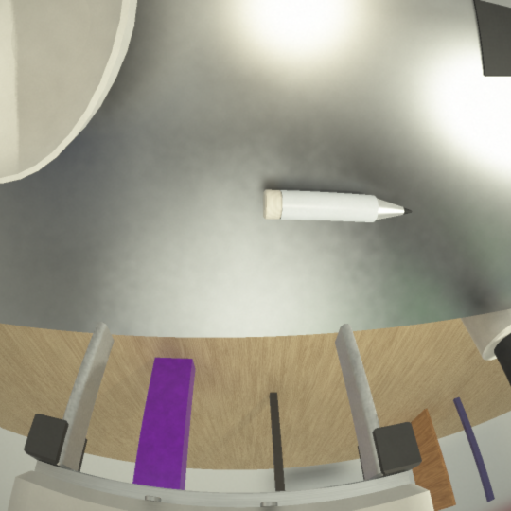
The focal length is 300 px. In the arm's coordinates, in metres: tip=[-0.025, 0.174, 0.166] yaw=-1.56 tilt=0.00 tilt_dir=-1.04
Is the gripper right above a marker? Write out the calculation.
Marker: at (326, 206)
Going straight down, the gripper lands at: (228, 228)
Error right in the image: about 0.062 m
Error up in the image: about 0.026 m
Image right, in the arm's axes = (cos(yaw), sin(yaw)) = (cos(-1.56), sin(-1.56)) = (0.011, -1.000)
Image up, in the arm's axes = (-sin(yaw), cos(yaw)) = (1.000, 0.011)
Move = error right * image right + error up * image up = 0.062 * (0.011, -1.000) + 0.026 * (1.000, 0.011) = (0.027, -0.062) m
Goal = tip + move = (-0.025, 0.174) + (0.027, -0.062) = (0.002, 0.112) m
Length of the move = sqrt(0.027^2 + (-0.062)^2) = 0.068 m
Lined up (within 0.02 m)? 0.068 >= 0.02, so no
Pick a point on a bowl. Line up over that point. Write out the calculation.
Bowl: at (11, 78)
Going straight down, the gripper lands at: (228, 228)
Error right in the image: about -0.140 m
Error up in the image: about 0.125 m
Image right, in the arm's axes = (cos(yaw), sin(yaw)) = (cos(-1.56), sin(-1.56)) = (0.011, -1.000)
Image up, in the arm's axes = (-sin(yaw), cos(yaw)) = (1.000, 0.011)
Move = error right * image right + error up * image up = -0.140 * (0.011, -1.000) + 0.125 * (1.000, 0.011) = (0.123, 0.141) m
Goal = tip + move = (-0.025, 0.174) + (0.123, 0.141) = (0.098, 0.315) m
Length of the move = sqrt(0.123^2 + 0.141^2) = 0.187 m
Lined up before the move (within 0.02 m)? 0.187 >= 0.02, so no
